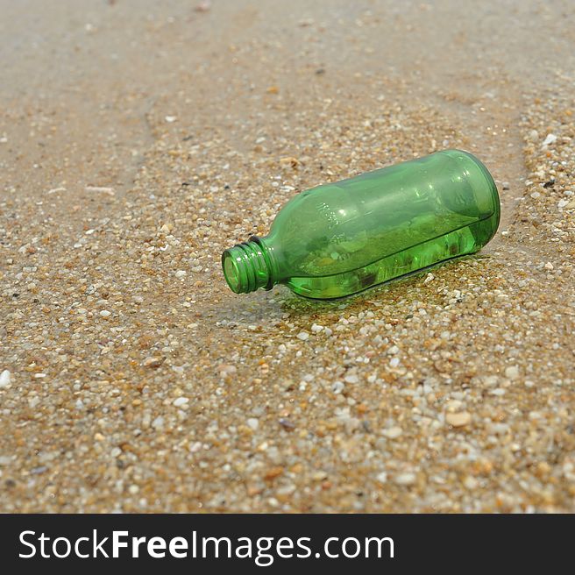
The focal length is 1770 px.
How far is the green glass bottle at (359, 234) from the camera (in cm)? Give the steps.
Edges: (223, 276), (496, 184)
Real size: about 13.1 cm
Apparent size = sqrt((496 - 223)^2 + (276 - 184)^2) = 288 px
Depth = focal length * real size / apparent size = 1770 * 13.1 / 288 = 80.5 cm
